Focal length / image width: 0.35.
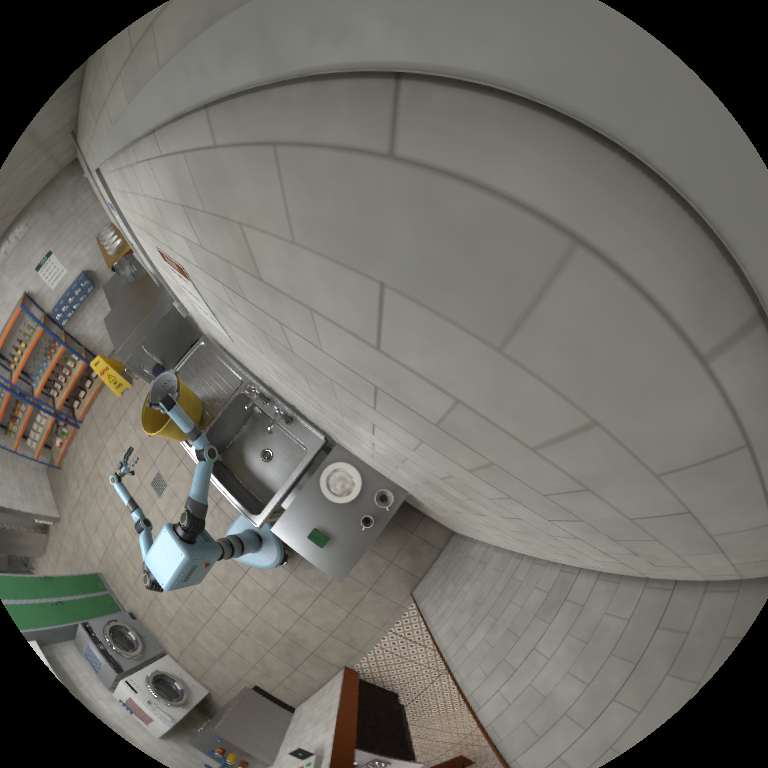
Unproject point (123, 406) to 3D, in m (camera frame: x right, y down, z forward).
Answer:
(-3.244, 0.280, 2.158)

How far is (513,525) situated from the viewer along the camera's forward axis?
0.576 metres

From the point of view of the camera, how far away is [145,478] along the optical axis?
1.874m

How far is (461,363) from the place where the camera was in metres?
0.215

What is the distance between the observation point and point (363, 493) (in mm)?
1247

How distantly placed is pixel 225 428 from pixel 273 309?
139.5 centimetres

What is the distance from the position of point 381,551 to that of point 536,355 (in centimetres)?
218.9

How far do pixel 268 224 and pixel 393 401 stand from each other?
0.917ft

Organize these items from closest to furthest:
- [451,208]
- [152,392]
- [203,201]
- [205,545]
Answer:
[451,208], [203,201], [205,545], [152,392]

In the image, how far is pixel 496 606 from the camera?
80.9 centimetres

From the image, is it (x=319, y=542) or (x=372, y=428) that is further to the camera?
(x=319, y=542)

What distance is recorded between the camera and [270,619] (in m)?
1.496

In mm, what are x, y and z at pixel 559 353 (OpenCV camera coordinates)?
(110, -19, 140)

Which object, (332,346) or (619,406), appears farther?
(332,346)

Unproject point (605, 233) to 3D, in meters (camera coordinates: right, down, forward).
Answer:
(0.095, -0.064, 0.072)

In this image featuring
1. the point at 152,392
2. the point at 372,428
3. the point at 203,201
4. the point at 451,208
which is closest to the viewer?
the point at 451,208

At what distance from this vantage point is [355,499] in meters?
1.232

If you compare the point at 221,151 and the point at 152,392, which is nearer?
the point at 221,151

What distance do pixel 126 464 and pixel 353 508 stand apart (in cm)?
135.2

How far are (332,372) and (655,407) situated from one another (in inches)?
17.09

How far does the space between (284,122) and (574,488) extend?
0.445m

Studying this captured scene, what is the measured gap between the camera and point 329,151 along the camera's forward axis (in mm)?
115

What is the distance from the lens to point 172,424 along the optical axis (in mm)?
1067
